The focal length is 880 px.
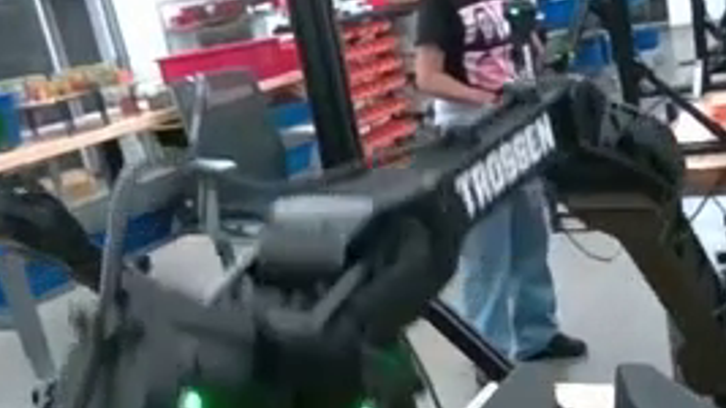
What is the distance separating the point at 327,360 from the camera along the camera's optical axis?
1.101 ft

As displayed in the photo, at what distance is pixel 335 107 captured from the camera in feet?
2.89

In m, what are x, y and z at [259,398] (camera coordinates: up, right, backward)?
(-0.070, -0.036, -0.324)

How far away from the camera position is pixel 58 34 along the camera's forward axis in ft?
17.53

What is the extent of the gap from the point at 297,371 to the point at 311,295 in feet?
0.10

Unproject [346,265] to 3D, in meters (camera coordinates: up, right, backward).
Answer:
(-0.024, -0.005, -0.349)

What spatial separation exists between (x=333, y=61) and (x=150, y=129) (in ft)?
11.63

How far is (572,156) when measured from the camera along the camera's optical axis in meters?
0.54

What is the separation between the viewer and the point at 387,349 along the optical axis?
1.175ft

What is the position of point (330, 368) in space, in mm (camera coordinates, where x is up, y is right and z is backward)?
(-62, -11, -337)

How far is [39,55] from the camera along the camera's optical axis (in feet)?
17.37

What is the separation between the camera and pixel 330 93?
34.58 inches

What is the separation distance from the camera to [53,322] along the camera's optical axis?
420.1 centimetres

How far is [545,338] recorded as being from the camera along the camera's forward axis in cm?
301.9
